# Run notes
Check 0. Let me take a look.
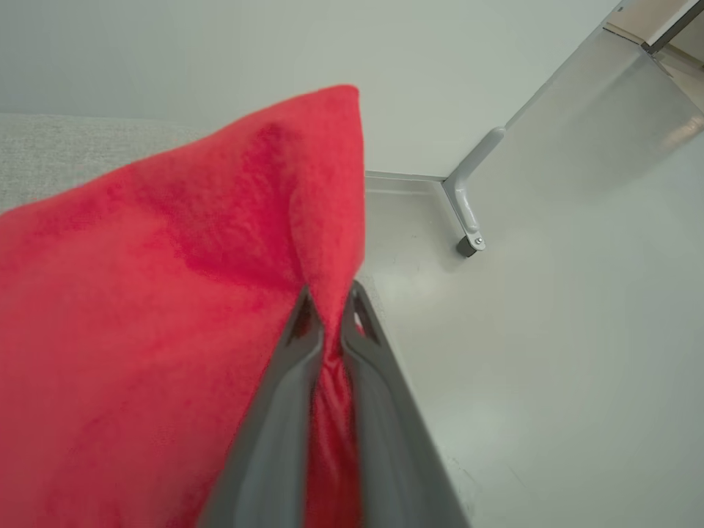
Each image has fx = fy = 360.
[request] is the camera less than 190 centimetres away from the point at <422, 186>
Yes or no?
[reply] yes
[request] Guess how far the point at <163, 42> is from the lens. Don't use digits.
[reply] forty-six centimetres
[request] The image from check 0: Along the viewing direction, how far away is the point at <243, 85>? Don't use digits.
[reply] fifty-six centimetres
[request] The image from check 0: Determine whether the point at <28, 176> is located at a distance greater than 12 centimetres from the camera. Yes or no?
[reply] yes
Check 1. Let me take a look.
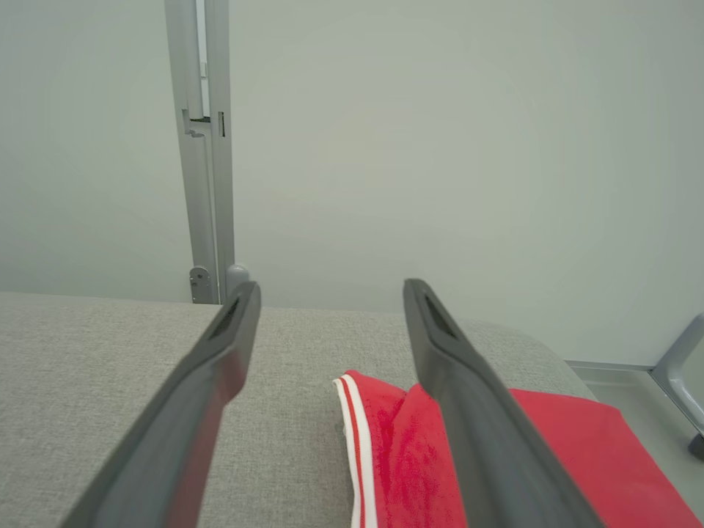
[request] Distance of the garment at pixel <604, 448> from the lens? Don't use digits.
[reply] twenty-three centimetres
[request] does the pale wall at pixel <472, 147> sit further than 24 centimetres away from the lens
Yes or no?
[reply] yes
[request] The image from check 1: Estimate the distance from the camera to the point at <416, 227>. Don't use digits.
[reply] sixty-four centimetres
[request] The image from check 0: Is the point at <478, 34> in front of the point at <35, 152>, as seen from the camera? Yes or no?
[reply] no
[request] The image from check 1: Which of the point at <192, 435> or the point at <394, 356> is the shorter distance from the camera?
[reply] the point at <192, 435>
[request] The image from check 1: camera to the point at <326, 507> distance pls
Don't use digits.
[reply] twenty-one centimetres
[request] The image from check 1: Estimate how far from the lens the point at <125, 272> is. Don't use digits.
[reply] sixty-two centimetres
